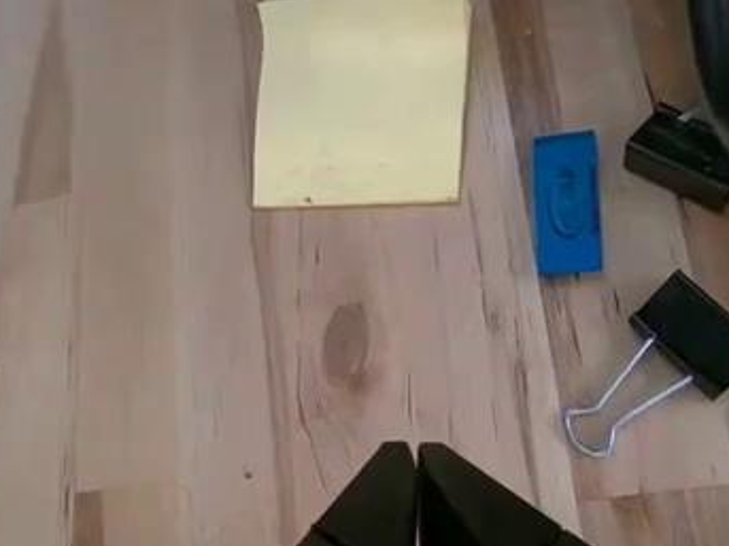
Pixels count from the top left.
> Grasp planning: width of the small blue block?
Looks like 18 millimeters.
